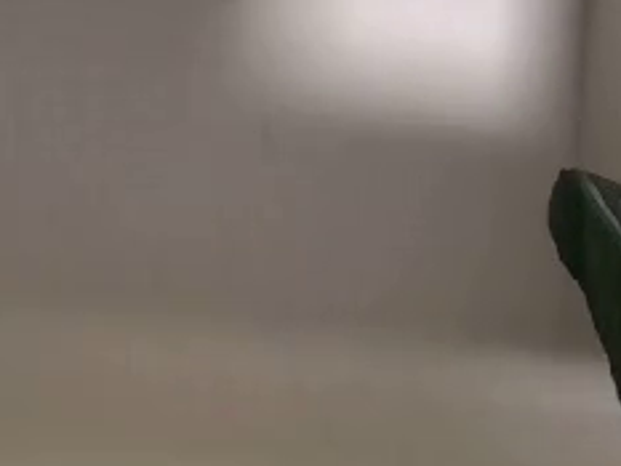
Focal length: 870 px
Operator: So how far away from us is the point at (406, 6) in this picture?
Robot: 29.7 cm from the camera.
Operator: depth of the point at (403, 65)
Robot: Its depth is about 29.9 cm.
Operator: What's the distance from my viewpoint to the point at (329, 225)?
Robot: The depth is 29.2 cm.
Operator: Camera-to-point at (334, 33) range?
Robot: That's 29.3 cm.
Operator: Find the depth of the point at (497, 97).
Robot: 30.7 cm from the camera.
Operator: Estimate the distance between the camera and the point at (385, 113).
Robot: Approximately 29.8 cm.
Operator: Calculate the distance from the point at (329, 225) to the point at (315, 211).
Robot: Close to 0.6 cm.
Operator: Give me the range from the camera to the point at (315, 211).
Robot: About 29.1 cm.
